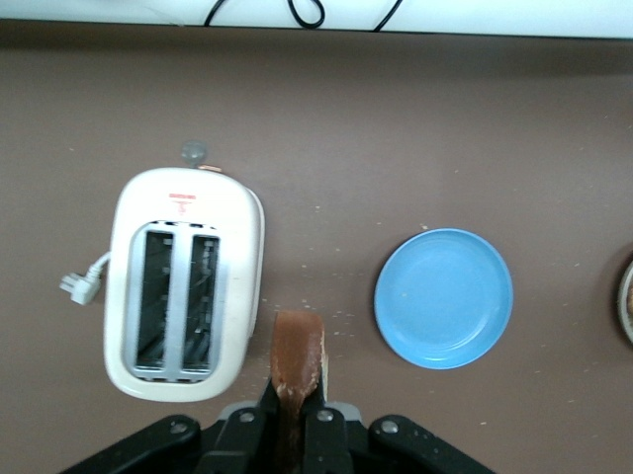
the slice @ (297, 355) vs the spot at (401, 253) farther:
the spot at (401, 253)
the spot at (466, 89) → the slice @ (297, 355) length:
52.6 cm
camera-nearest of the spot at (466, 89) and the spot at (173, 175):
the spot at (173, 175)
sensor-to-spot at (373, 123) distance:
52.9 cm
